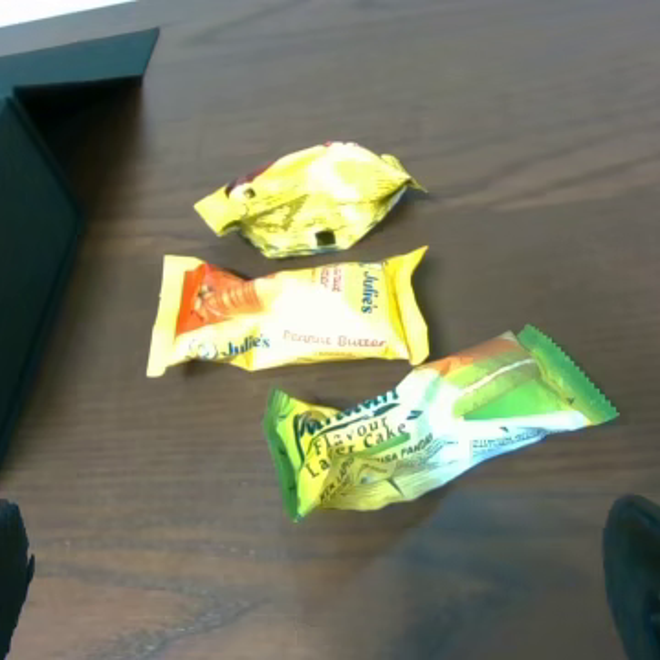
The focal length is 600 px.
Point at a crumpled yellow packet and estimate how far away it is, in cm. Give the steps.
Pixel: (308, 197)
Edges: (244, 238), (398, 161)
Span in the image = √((398 - 244)² + (238 - 161)²) = 172 px
Real span ≈ 8.6 cm
Depth = focal length × real span / span in the image = 600 × 8.6 / 172 = 30.0 cm
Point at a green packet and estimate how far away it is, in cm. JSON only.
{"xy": [431, 420], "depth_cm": 20.5}
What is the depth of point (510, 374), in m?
0.215
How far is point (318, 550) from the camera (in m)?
0.209
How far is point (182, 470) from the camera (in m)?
0.238
